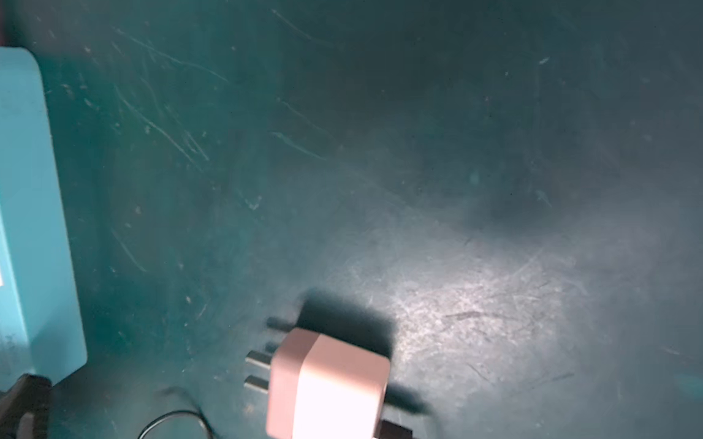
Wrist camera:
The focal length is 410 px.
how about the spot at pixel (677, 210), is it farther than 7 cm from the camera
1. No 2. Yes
2
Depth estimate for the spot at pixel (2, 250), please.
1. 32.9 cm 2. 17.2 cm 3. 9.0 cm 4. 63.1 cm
2
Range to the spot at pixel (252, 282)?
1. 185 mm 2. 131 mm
1
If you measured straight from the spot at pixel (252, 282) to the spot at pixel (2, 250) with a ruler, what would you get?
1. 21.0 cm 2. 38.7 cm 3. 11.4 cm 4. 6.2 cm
3
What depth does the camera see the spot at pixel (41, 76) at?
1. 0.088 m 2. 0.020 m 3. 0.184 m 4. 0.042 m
3
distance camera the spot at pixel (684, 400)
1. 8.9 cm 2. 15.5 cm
2
